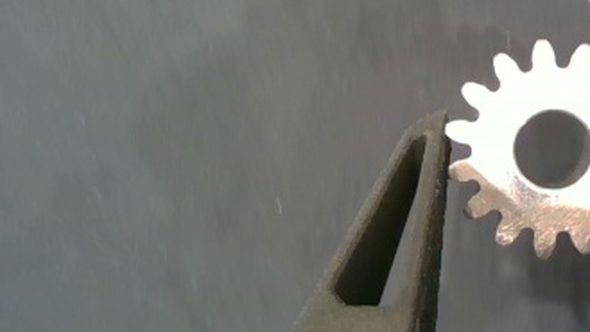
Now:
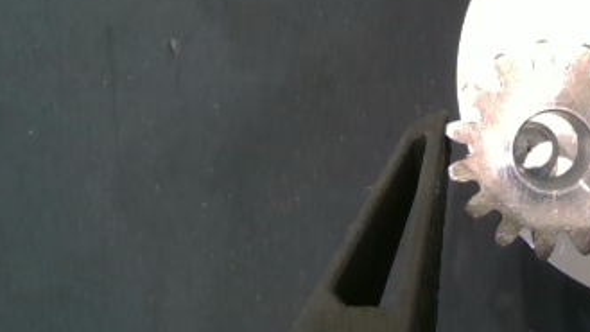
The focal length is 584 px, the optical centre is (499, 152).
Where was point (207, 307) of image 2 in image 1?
[329, 125]
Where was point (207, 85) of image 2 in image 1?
out of view
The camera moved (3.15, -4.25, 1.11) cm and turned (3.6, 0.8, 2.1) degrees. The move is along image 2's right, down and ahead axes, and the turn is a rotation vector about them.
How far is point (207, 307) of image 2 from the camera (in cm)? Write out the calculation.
Match in image 1: (329, 125)
Lens distortion: small
Corrected for the turn = (329, 125) rotated by (-3.6, -0.8, -2.1) degrees = (320, 168)
Shift in y = 168 - 307 = -139 px
Pixels from centre = 168 - 152 = 16 px
Depth = (focal length * move down - pixels from centre * move ahead) / shift = (584 * (-4.25) - 16 * 1.11) / (-139) = (-2482 - 17.76) / (-139) = -2499.76 / (-139) = 18.0 cm
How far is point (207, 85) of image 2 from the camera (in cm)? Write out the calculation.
Match in image 1: out of view, so can't triangulate
Depth by eye ≈ 18.3 cm
